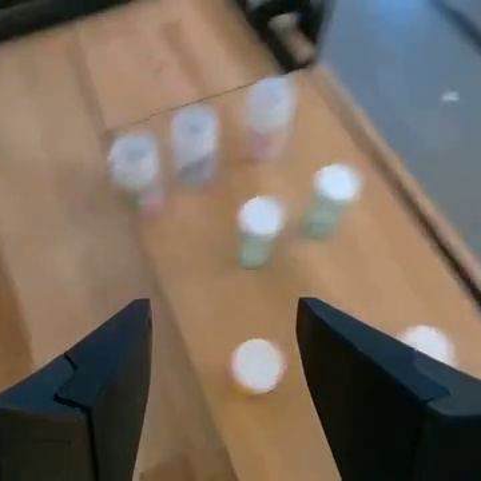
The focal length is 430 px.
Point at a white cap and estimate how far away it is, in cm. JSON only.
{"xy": [257, 356], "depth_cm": 23.1}
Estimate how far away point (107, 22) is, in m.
0.511
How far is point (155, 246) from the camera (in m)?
0.330
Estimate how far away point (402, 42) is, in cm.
169.4
